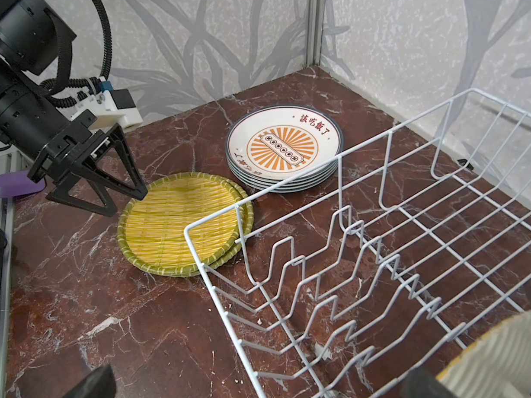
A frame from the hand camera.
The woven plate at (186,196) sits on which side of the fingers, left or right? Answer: Relative to the end effector, the woven plate at (186,196) falls on the left.
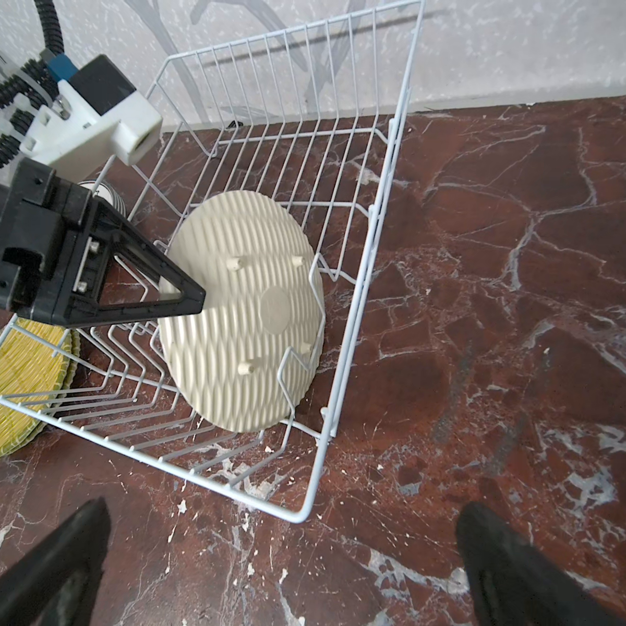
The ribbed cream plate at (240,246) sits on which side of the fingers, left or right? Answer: Relative to the end effector, the ribbed cream plate at (240,246) falls on the left.
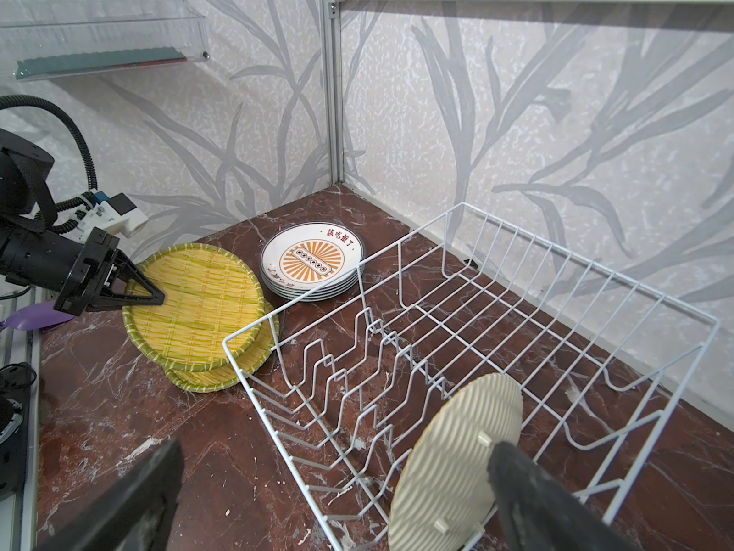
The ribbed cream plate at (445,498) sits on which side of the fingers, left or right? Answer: Relative to the end effector, the ribbed cream plate at (445,498) falls on the right.
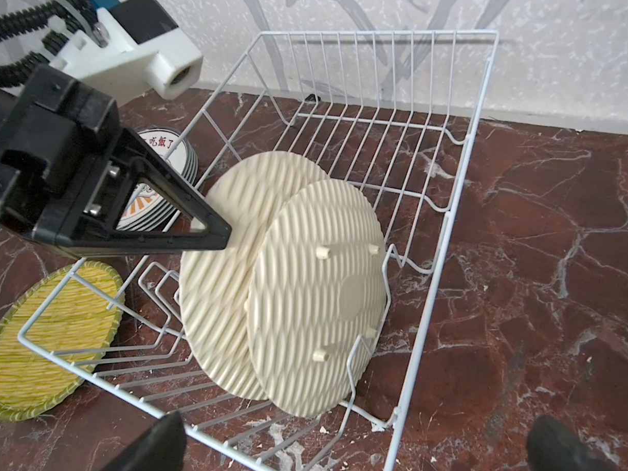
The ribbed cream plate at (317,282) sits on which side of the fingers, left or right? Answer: Relative to the end effector, the ribbed cream plate at (317,282) falls on the left.
